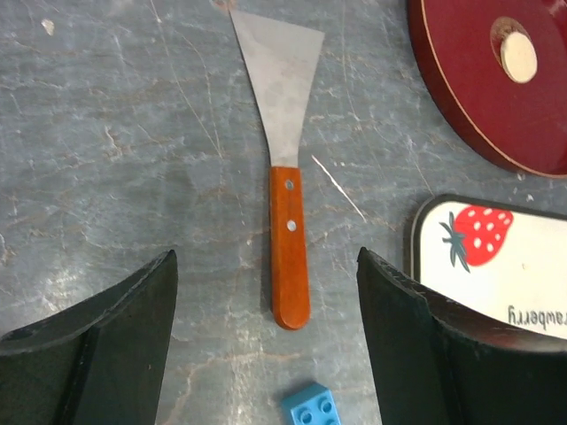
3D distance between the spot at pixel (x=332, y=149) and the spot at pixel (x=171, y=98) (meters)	0.131
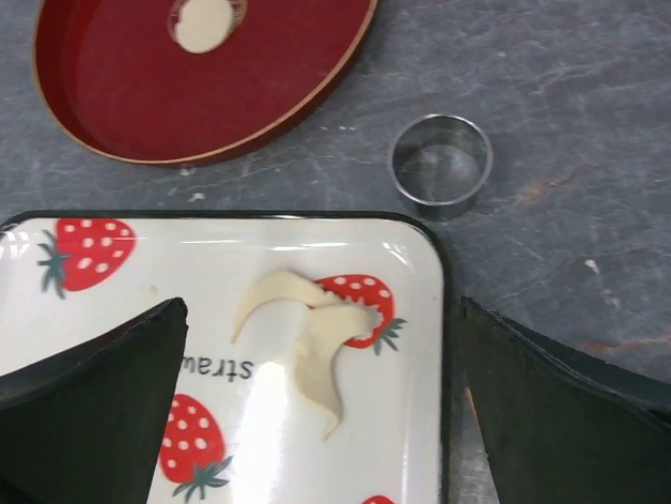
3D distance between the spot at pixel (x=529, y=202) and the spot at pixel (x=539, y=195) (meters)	0.008
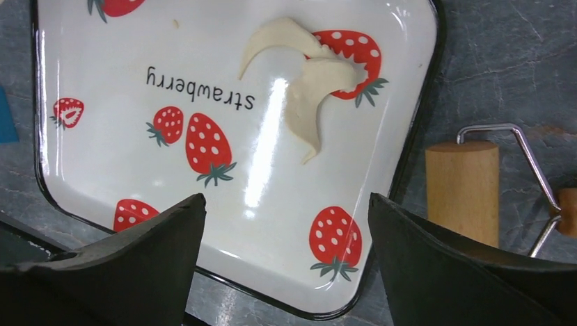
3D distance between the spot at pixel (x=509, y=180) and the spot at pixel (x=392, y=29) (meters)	0.128
